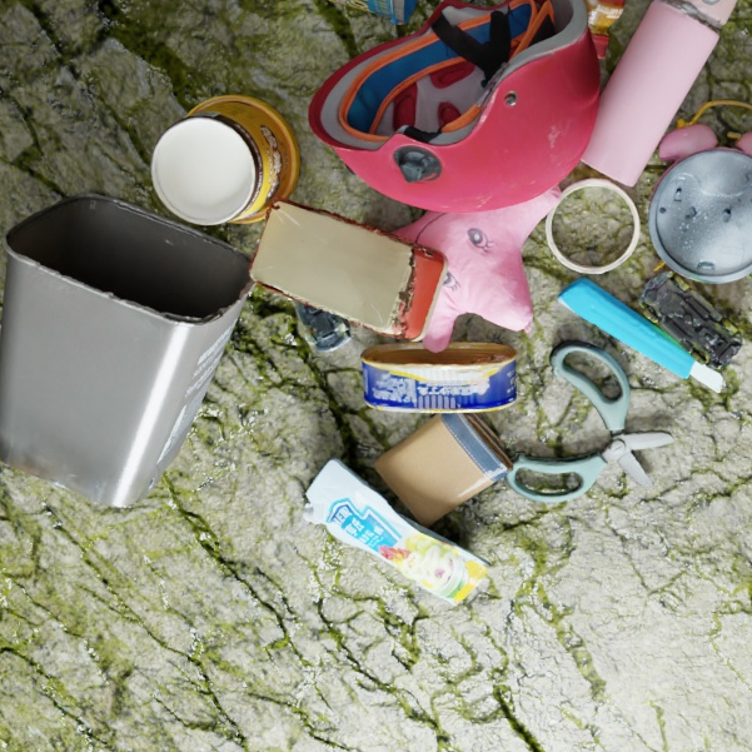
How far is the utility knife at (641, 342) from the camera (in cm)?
107.6
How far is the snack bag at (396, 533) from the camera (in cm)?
113.9
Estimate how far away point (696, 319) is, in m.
1.04
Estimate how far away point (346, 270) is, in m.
0.97
